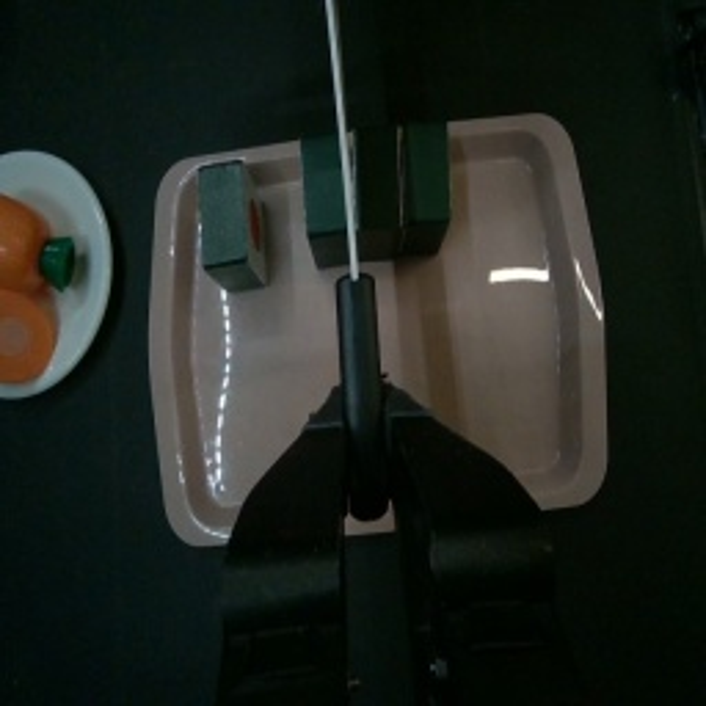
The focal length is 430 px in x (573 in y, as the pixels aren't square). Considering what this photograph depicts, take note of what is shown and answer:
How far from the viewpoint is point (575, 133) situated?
21.2cm

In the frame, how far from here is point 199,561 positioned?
0.210 m

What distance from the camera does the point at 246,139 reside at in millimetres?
219

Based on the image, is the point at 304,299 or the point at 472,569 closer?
the point at 472,569

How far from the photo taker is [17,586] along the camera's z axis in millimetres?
214

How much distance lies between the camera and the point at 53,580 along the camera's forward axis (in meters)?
0.213

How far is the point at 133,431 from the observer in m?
0.215

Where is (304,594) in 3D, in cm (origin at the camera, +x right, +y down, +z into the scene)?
(-0.8, 2.9, 7.1)

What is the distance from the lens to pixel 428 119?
0.710 feet

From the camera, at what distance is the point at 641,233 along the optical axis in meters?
0.209

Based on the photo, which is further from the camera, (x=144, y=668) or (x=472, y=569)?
(x=144, y=668)

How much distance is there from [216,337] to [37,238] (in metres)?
0.087

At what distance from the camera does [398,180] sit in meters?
0.182

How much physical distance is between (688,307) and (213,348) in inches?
9.10

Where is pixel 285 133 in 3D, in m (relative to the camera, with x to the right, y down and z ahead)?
(-0.035, -0.085, 0.219)

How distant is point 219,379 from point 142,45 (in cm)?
13.9

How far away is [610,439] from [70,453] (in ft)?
0.872

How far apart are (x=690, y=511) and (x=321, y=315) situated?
188 millimetres

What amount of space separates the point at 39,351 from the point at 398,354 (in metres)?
0.173

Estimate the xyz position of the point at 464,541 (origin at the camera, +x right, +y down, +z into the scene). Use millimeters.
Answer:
(19, 24, 73)
